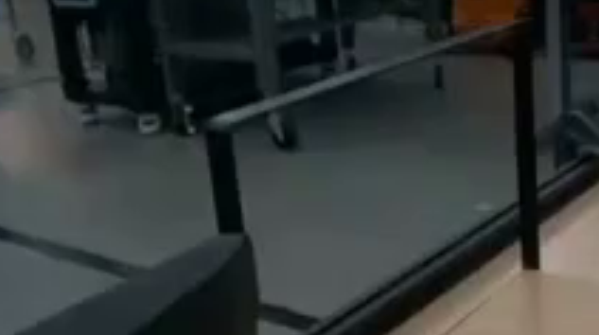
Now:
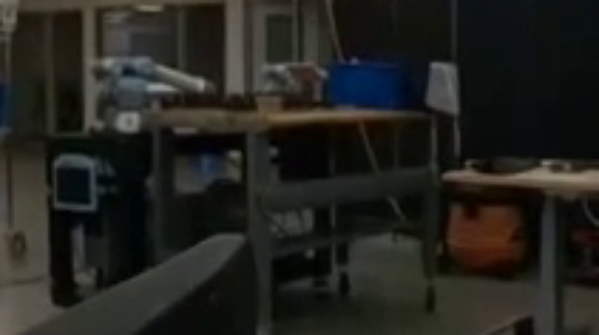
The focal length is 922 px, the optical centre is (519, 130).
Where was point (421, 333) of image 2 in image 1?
[432, 112]
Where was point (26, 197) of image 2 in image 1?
out of view
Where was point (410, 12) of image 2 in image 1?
out of view
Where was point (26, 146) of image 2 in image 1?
out of view
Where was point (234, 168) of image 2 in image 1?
out of view
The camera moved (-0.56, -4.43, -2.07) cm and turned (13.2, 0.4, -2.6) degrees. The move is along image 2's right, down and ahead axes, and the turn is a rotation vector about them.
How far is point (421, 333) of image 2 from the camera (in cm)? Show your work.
In image 1: (432, 112)
Lens distortion: small
Without the rotation = (432, 112) rotated by (-13.2, -0.4, 2.6) degrees = (420, 323)
Shift in y = 323 − 333 = -10 px
Pixels from centre = 323 − 130 = 193 px
Depth = (focal length × move down − pixels from centre × move ahead) / shift = (922 × (-4.43) − 193 × (-2.07)) / (-10) = (-4084.46 − (-399.51)) / (-10) = -3684.95 / (-10) = 368.5 cm
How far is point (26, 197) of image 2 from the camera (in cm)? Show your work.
In image 1: out of view, so can't triangulate
Depth ≈ 507.7 cm
